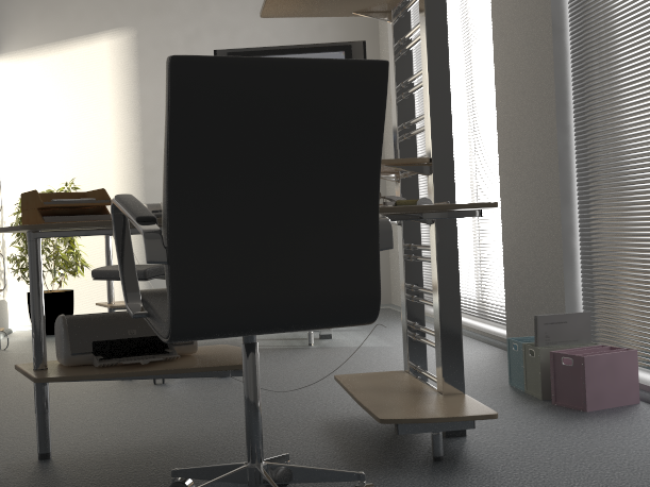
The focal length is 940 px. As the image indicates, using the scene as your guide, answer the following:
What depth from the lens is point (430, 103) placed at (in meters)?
2.97

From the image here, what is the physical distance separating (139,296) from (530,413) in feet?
5.35

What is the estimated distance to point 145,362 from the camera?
2.92m

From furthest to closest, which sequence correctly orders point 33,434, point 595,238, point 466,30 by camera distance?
point 466,30 → point 595,238 → point 33,434

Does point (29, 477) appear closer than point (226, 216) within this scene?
No

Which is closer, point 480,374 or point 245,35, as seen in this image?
point 480,374

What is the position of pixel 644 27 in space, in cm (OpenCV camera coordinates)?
(118, -80, 348)

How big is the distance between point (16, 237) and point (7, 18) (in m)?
1.70

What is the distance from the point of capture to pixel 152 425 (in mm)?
3398

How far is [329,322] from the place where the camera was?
2.13 m

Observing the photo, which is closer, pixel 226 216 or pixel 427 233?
pixel 226 216

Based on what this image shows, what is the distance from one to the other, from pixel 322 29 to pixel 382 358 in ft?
12.0

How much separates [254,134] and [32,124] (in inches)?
227

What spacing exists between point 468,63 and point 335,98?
3.80m

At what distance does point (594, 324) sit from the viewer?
13.2 feet

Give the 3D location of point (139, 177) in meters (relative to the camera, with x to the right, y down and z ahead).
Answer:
(-1.46, -0.53, 7.43)

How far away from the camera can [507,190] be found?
482 cm

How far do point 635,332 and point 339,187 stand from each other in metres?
2.02

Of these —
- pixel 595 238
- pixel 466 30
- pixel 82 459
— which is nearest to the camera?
pixel 82 459

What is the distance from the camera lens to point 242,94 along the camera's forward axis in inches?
76.5

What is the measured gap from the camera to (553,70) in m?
4.15

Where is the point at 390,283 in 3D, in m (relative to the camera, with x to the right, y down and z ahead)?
(0.54, 0.33, 7.73)

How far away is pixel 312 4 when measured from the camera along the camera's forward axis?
3261mm
